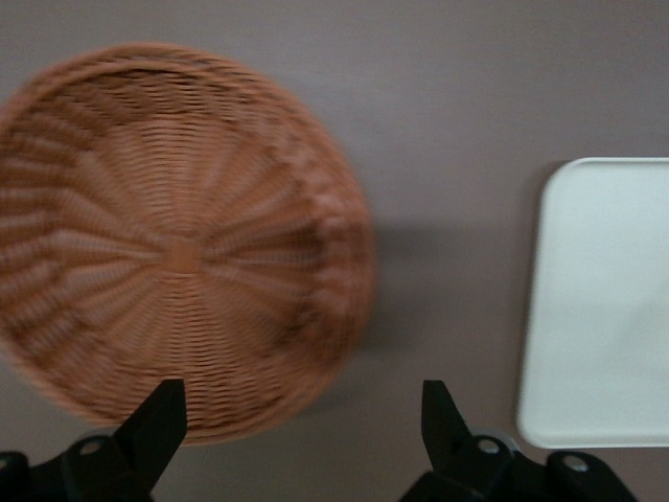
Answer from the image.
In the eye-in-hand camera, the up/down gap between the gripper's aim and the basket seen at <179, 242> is 36 mm up.
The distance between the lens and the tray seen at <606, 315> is 355 mm.
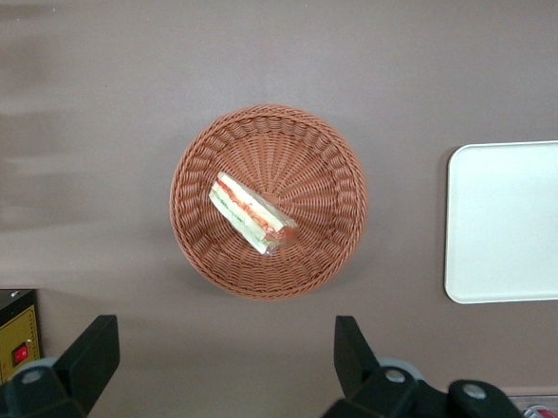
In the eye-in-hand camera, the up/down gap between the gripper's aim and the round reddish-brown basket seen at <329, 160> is 51 mm up.
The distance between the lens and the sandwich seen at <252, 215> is 501 mm.
